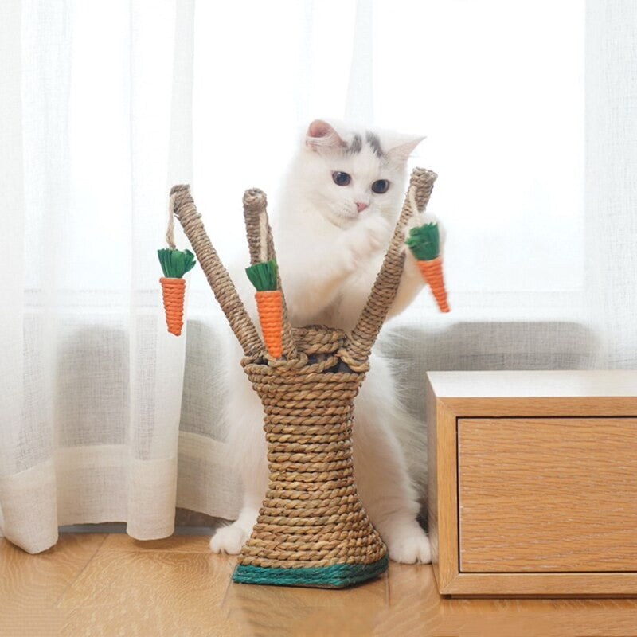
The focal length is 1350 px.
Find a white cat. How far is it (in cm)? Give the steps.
Pixel: (334, 295)
Opposite edges: (341, 127), (392, 556)
Size in pixels = √((392 − 341)² + (556 − 127)²) = 432 px
True size ≈ 41.2 cm
Depth = focal length × true size ÷ size in pixels = 1350 × 41.2 ÷ 432 = 128.8 cm
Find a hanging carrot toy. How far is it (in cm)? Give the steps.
Pixel: (174, 277)
Opposite edges: (171, 197), (174, 334)
Size in pixels = √((174 − 171)² + (334 − 197)²) = 137 px
True size ≈ 12.4 cm
Depth = focal length × true size ÷ size in pixels = 1350 × 12.4 ÷ 137 = 122.2 cm
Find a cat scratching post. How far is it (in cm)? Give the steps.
Pixel: (307, 416)
Opposite edges: (259, 190), (317, 585)
Size in pixels = √((317 − 259)² + (585 − 190)²) = 399 px
True size ≈ 37.2 cm
Depth = focal length × true size ÷ size in pixels = 1350 × 37.2 ÷ 399 = 125.9 cm
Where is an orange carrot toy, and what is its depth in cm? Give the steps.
Pixel: (268, 304)
Opposite edges: (262, 262), (277, 357)
Size in pixels = √((277 − 262)² + (357 − 262)²) = 96 px
True size ≈ 8.4 cm
Depth = focal length × true size ÷ size in pixels = 1350 × 8.4 ÷ 96 = 118.1 cm
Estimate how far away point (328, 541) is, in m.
1.251
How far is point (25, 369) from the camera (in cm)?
139.4
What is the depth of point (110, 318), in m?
1.446
